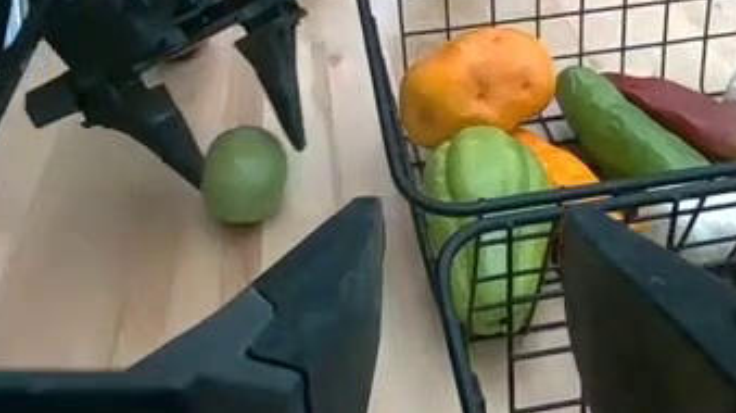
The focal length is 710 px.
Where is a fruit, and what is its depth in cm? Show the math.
Position in the image: (246, 172)
Endpoints: (244, 127), (244, 224)
Apparent size = 224 - 127 = 97 px
Physical size ≈ 5.4 cm
Depth = focal length · physical size / apparent size = 710 · 5.4 / 97 = 39.5 cm
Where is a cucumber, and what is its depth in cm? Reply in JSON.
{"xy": [637, 135], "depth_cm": 37.5}
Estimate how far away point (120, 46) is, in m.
0.337
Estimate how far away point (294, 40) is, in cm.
40.0
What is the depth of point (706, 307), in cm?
7.1
